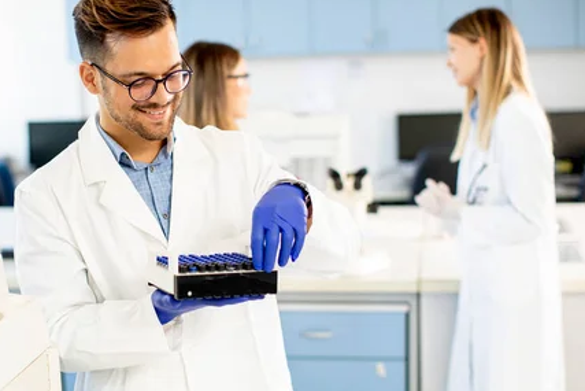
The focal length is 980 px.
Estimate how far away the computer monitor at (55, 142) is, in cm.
560.9
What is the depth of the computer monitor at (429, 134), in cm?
548.0
